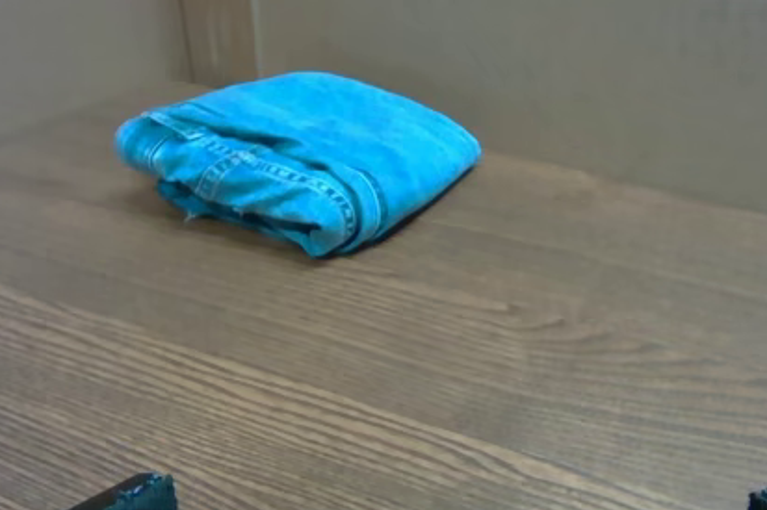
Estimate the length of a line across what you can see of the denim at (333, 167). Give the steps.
Actual size: about 21.8 cm
Edge pixels: (152, 109), (433, 200)
Size in the image = sqrt((433 - 152)^2 + (200 - 109)^2) = 295 px
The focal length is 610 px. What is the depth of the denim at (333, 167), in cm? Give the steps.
Depth = focal length * actual size / size in the image = 610 * 21.8 / 295 = 45.1 cm
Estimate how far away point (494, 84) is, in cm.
59.2
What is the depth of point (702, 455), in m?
0.321
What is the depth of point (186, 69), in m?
0.708
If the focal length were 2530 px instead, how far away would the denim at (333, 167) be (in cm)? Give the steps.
Depth = focal length * actual size / size in the image = 2530 * 21.8 / 295 = 187.0 cm
